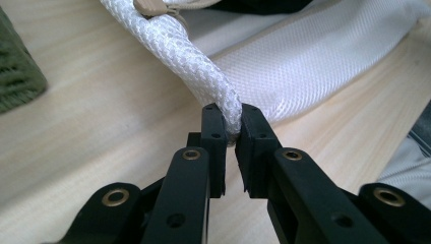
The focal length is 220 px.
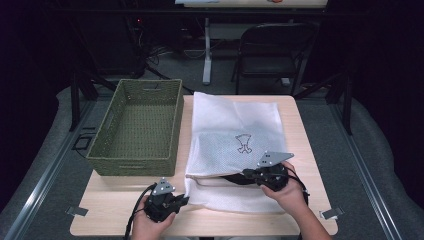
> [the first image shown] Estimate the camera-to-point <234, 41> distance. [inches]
About 7.5 in.
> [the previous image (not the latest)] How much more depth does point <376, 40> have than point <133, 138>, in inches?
About 3.6 in.
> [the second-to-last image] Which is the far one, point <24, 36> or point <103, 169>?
Point <24, 36>.
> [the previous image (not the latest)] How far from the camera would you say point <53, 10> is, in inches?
About 6.7 in.
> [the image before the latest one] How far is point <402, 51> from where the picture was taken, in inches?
About 9.8 in.
